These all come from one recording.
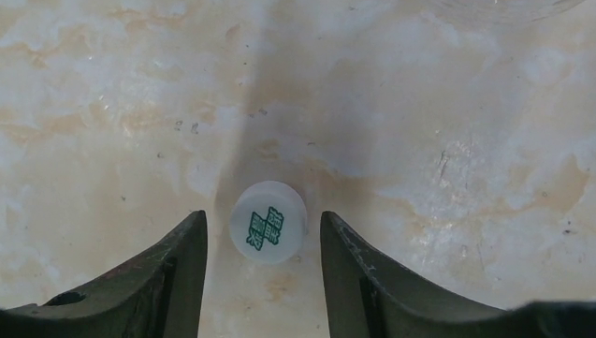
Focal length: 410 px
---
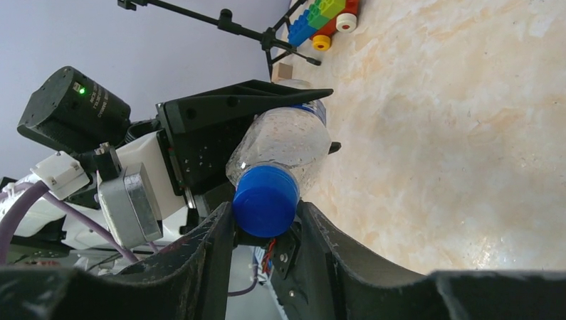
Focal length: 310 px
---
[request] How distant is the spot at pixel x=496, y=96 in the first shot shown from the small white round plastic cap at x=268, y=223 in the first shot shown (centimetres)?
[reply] 9.3
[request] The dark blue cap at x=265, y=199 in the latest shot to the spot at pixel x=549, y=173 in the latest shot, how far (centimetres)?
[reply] 18.7
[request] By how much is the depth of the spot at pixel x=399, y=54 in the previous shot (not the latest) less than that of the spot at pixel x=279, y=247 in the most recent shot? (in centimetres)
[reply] 34.9
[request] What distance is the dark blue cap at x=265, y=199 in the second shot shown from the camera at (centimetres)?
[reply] 13.9
